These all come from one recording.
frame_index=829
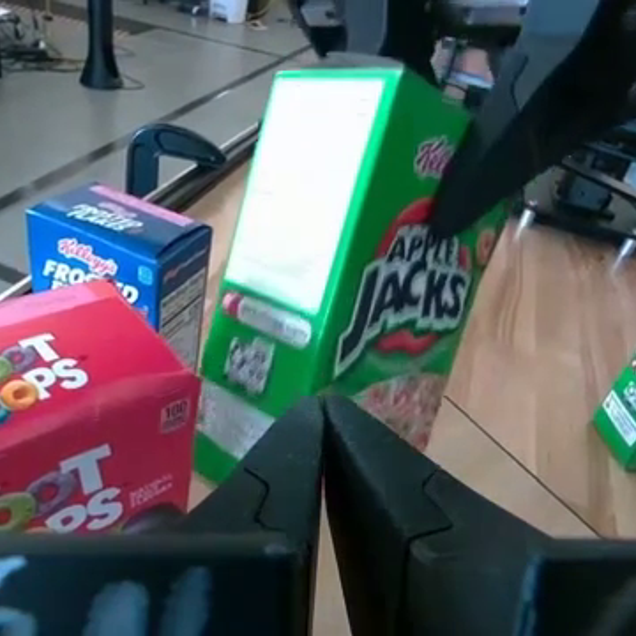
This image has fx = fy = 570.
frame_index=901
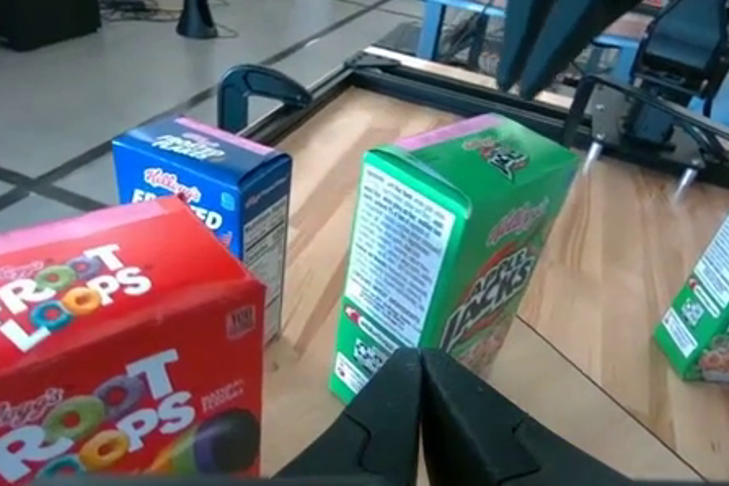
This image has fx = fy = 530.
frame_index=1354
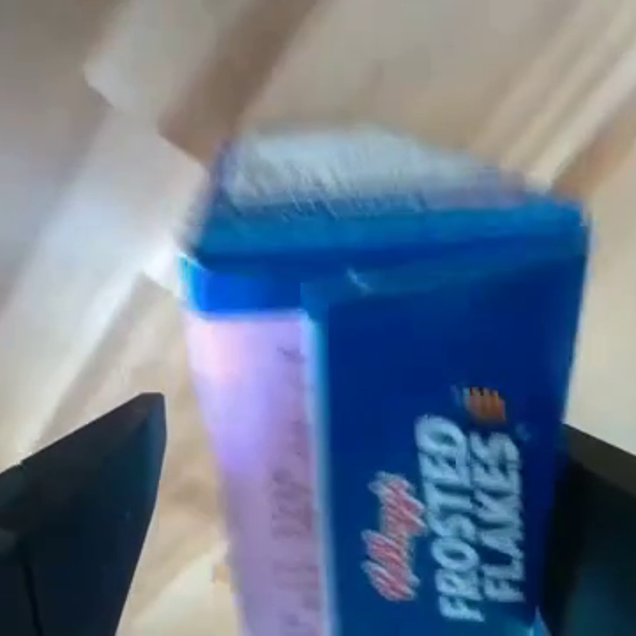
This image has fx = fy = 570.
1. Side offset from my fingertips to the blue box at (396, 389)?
right 0.3 cm
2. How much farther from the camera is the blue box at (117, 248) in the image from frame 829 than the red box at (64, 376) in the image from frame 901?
14.9 cm
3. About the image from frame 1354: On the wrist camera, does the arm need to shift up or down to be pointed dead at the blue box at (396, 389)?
up
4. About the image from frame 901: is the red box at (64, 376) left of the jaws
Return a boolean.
true
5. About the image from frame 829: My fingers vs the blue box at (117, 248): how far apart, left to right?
left 7.7 cm
